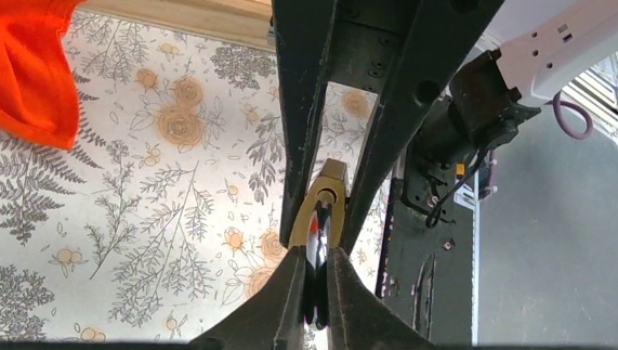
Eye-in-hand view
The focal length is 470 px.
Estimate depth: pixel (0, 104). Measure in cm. Approximately 36.4 centimetres.
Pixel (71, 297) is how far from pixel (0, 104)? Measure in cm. Approximately 15.9 centimetres.
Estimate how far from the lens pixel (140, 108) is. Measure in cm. Approximately 42.9 centimetres.
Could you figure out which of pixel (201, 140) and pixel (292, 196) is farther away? Pixel (201, 140).
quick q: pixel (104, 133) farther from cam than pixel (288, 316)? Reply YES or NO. YES.
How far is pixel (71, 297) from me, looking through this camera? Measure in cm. Approximately 33.6 centimetres.
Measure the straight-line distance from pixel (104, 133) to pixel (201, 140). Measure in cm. Approximately 8.4 centimetres.
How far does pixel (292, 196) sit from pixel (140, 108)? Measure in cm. Approximately 29.9 centimetres.
